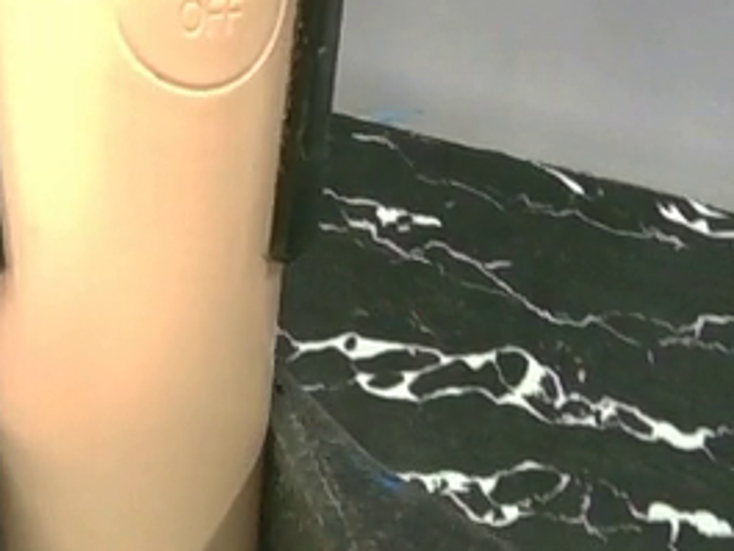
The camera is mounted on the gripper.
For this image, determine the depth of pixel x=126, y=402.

about 10.3cm

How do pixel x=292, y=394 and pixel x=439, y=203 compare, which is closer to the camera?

pixel x=292, y=394

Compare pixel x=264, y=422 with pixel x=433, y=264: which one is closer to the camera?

pixel x=264, y=422

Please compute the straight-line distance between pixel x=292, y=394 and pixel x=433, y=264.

about 33.0cm

